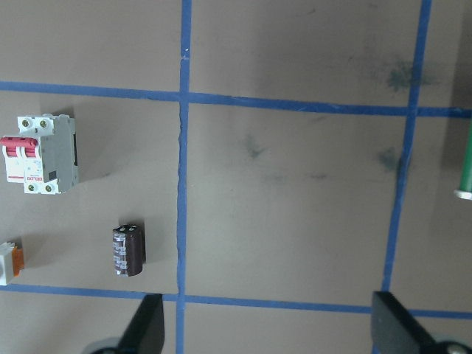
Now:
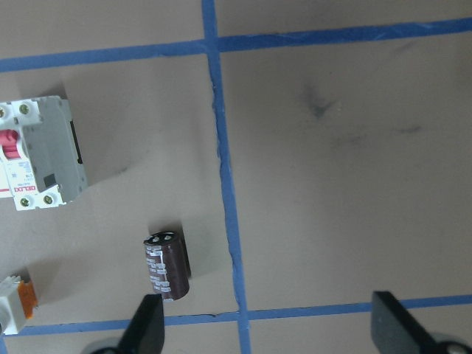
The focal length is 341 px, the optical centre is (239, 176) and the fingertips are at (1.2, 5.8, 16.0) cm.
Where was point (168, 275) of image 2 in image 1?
[127, 257]
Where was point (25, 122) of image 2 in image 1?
[43, 133]
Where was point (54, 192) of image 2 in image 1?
[53, 184]
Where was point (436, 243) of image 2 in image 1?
[331, 262]
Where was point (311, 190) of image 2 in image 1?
[243, 210]
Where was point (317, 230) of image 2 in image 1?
[244, 240]
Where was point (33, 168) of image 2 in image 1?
[43, 165]
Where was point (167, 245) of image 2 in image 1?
[130, 234]
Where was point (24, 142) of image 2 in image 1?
[40, 147]
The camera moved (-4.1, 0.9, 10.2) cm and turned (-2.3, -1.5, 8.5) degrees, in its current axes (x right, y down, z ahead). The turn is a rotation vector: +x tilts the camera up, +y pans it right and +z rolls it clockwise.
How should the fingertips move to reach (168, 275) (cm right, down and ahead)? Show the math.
Same point in image 1: (127, 257)
Lens distortion: small
Corrected for the turn = (127, 257) rotated by (2.3, 1.5, -8.5) degrees = (150, 257)
Parallax in x = 150 - 168 = -18 px
Pixels from centre = 150 - 239 = -89 px
Depth = (focal length × move right - pixels from centre × move ahead) / parallax = (341 × (-4.1) - (-89) × 10.2) / (-18) = (-1398.1 - (-907.8)) / (-18) = -490.3 / (-18) = 27.2 cm
Right of the camera = (x - centre x) × depth / focal length = (168 - 239) × 27.2 / 341 = -5.7 cm
Down from the camera = (y - centre y) × depth / focal length = (275 - 176) × 27.2 / 341 = 7.9 cm
From the fingertips = (right, down, depth) - fingertips = (-5.7, 7.9, 27.2) - (1.2, 5.8, 16.0) = (-6.9, 2.1, 11.2) cm
Would closing now pinch that exact spot? no
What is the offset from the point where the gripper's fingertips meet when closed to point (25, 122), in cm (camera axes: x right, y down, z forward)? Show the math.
Same point in image 1: (43, 133)
Lens distortion: small
Corrected for the turn = (43, 133) rotated by (2.3, 1.5, -8.5) degrees = (49, 148)
Parallax in y = 148 - 122 = 26 px
Pixels from centre = 148 - 176 = -28 px
Depth = (focal length × move down - pixels from centre × move ahead) / parallax = (341 × 0.9 - (-28) × 10.2) / 26 = (306.9 - (-285.6)) / 26 = 592.5 / 26 = 22.8 cm
Right of the camera = (x - centre x) × depth / focal length = (25 - 239) × 22.8 / 341 = -14.3 cm
Down from the camera = (y - centre y) × depth / focal length = (122 - 176) × 22.8 / 341 = -3.6 cm
From the fingertips = (right, down, depth) - fingertips = (-14.3, -3.6, 22.8) - (1.2, 5.8, 16.0) = (-15.5, -9.4, 6.8) cm
Would closing now pinch that exact spot? no
